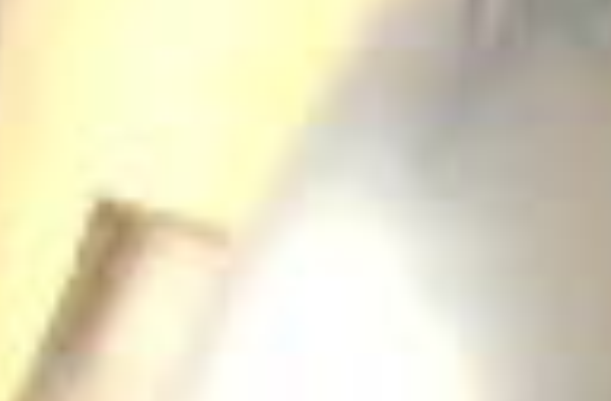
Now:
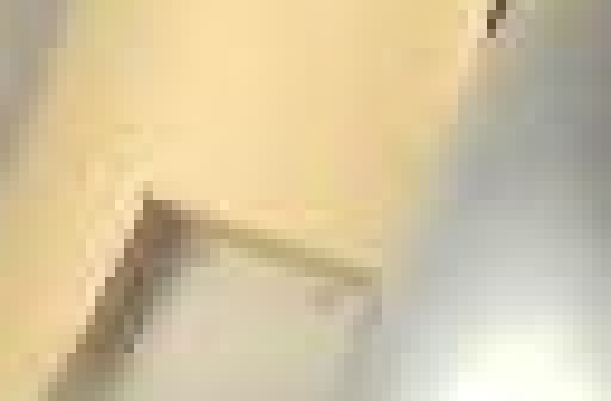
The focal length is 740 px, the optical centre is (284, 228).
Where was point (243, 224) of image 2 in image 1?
[192, 216]
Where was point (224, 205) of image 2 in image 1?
[172, 199]
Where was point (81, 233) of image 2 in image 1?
[34, 239]
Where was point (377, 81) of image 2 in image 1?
[315, 64]
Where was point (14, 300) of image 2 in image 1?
out of view
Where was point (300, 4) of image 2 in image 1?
out of view
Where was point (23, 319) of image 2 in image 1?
out of view
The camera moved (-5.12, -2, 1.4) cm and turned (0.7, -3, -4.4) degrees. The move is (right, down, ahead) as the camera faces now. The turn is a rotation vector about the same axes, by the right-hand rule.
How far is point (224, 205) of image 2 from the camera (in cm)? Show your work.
Same point in image 1: (172, 199)
Lens distortion: small
Without the rotation = (172, 199) rotated by (-0.7, 3, 4.4) degrees = (214, 201)
Shift in x = 214 − 224 = -10 px
Pixels from centre = 214 − 284 = -70 px
Depth = (focal length × move right − pixels from centre × move ahead) / shift = (740 × (-5.12) − (-70) × 1.4) / (-10) = (-3788.8 − (-98)) / (-10) = -3690.8 / (-10) = 369.1 cm
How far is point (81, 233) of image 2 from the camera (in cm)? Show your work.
Same point in image 1: (34, 239)
Lens distortion: too large to triangulate
Estimated depth ≈ 385.6 cm
